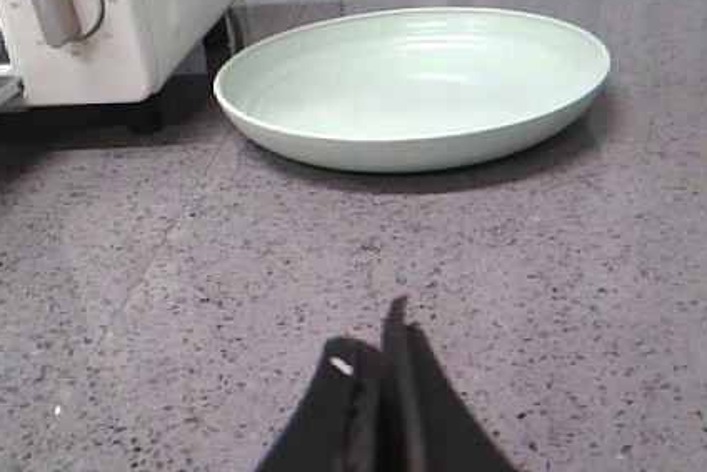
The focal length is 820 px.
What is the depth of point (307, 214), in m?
0.34
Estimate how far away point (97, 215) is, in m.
0.36
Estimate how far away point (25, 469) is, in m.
0.23
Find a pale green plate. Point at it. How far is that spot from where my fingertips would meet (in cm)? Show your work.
Where the fingertips would meet: at (382, 397), depth ≈ 11.7 cm
Pale green plate: at (409, 90), depth ≈ 44.8 cm
Forward = object depth − fingertip depth = 44.8 − 11.7 = 33.1 cm
Right of the fingertips ≈ 2.3 cm
Down from the fingertips ≈ -7.7 cm
Distance = √(forward² + right² + down²) = √(33.1² + 2.3² + (-7.7)²) = 34.1 cm
